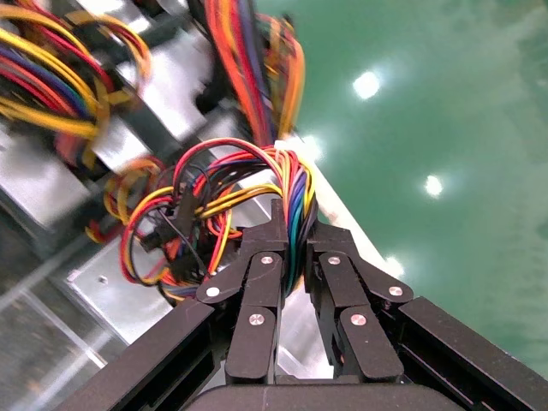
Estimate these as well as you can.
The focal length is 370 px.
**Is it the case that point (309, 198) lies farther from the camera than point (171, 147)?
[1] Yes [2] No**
2

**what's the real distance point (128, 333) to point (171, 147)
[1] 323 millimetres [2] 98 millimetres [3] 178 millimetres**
3

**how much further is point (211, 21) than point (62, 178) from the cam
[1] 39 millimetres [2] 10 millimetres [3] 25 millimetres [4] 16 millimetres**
1

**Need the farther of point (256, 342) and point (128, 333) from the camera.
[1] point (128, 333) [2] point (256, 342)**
1

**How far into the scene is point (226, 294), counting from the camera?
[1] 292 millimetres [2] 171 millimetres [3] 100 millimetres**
3

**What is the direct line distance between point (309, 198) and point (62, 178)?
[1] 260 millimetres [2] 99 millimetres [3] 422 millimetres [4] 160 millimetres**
4

